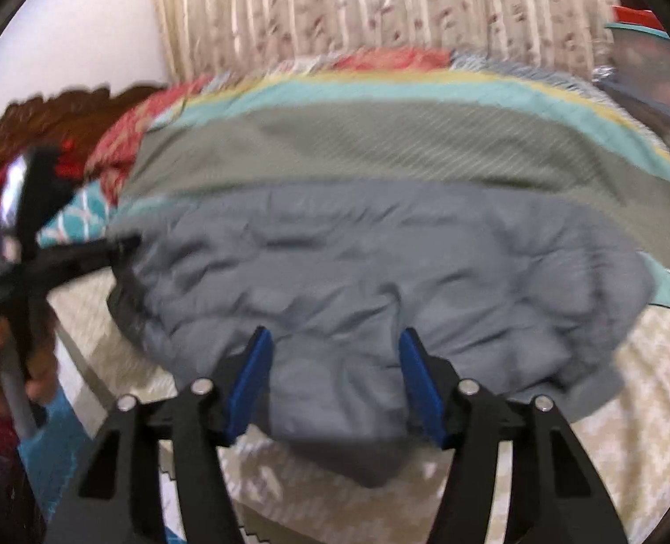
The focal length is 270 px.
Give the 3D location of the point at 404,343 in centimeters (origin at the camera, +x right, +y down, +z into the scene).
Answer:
(2.9, 3.0, 11.1)

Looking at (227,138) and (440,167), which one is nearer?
(440,167)

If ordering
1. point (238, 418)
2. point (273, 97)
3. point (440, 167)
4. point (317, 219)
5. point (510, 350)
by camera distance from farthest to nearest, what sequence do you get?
point (273, 97)
point (440, 167)
point (317, 219)
point (510, 350)
point (238, 418)

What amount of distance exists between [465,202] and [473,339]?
0.106 meters

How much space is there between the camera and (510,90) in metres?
0.311

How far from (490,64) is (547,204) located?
52.7cm

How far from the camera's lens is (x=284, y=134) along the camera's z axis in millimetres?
449

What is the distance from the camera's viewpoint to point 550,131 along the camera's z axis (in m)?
0.289

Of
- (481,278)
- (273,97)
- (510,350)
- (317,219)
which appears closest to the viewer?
(510,350)

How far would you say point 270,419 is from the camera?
0.402 ft

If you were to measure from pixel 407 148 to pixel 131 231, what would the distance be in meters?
0.386

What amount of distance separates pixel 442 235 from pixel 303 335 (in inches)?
4.15

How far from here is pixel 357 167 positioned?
394 millimetres

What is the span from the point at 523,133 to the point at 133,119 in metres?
0.992

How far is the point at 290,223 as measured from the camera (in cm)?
19.8

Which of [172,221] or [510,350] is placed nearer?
[510,350]

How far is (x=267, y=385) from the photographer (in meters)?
0.136

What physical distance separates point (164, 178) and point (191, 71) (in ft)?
3.192

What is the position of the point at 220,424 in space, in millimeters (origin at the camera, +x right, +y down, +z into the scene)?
(-32, 43, 63)

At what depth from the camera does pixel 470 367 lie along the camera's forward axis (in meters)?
0.118

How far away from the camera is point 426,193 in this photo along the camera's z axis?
0.196 meters

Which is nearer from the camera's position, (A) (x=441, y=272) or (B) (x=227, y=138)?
(A) (x=441, y=272)

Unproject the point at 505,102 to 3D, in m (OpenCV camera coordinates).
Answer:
(0.276, -0.275, 0.313)
